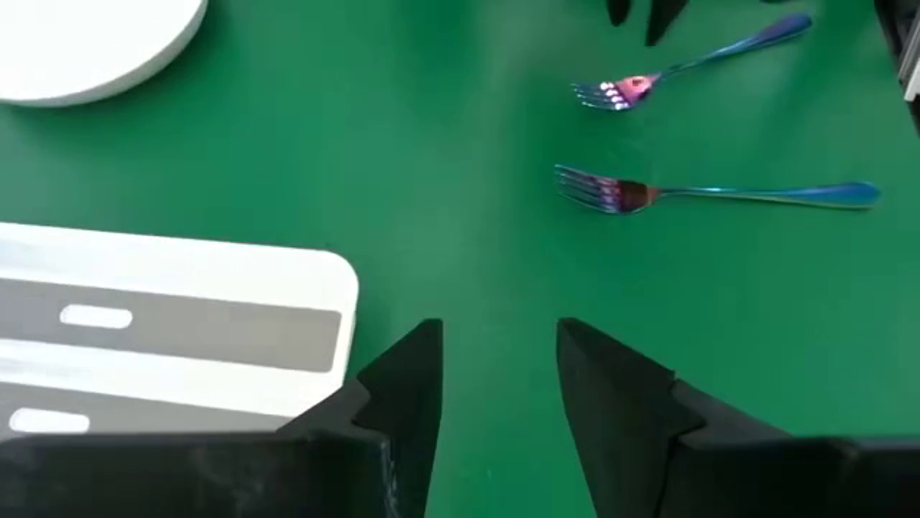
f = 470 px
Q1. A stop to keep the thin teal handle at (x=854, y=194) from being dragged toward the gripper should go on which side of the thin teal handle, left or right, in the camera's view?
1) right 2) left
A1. 2)

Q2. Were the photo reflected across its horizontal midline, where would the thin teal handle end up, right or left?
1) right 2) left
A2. 1)

